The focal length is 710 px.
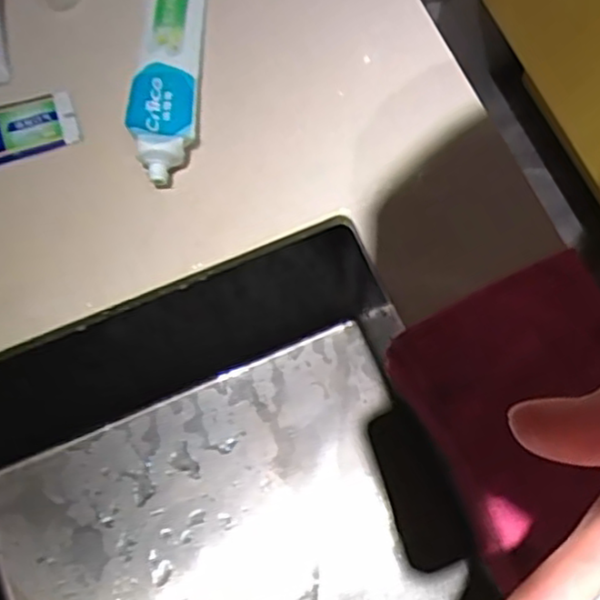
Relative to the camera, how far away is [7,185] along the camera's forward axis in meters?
0.500

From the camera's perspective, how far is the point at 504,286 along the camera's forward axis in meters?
0.437

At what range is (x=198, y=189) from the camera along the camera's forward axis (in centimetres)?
48.4

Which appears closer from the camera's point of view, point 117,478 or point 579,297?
point 579,297

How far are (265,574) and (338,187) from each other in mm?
352

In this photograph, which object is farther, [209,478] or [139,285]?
[209,478]

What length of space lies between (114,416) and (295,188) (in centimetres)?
31.0

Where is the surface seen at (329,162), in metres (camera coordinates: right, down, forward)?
(0.020, -0.092, 0.474)

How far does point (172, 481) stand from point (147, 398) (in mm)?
79

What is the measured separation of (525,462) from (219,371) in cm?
34.3

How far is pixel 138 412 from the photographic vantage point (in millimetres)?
668

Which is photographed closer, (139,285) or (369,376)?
(139,285)

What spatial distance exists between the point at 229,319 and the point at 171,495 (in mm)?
183

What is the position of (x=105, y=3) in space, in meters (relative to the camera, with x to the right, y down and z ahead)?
(-0.147, -0.224, 0.553)

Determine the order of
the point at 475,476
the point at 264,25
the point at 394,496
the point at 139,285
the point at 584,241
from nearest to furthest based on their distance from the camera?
the point at 475,476 < the point at 139,285 < the point at 394,496 < the point at 264,25 < the point at 584,241

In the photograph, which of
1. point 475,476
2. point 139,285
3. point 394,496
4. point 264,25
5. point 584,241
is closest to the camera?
point 475,476

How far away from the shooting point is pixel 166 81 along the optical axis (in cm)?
49.5

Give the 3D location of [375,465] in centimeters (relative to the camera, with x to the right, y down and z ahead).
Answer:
(6.8, 15.0, 63.4)

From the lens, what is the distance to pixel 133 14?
54.1 cm

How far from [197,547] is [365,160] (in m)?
0.372

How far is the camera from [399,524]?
61.3 centimetres

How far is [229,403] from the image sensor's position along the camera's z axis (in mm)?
671

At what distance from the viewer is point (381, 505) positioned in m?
0.619
